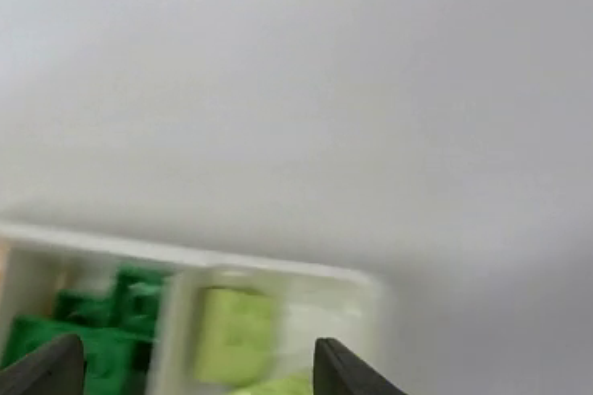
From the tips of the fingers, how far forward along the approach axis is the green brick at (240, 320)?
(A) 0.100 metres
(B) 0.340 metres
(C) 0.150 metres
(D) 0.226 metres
A

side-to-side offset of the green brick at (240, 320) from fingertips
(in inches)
right by 0.6 inches

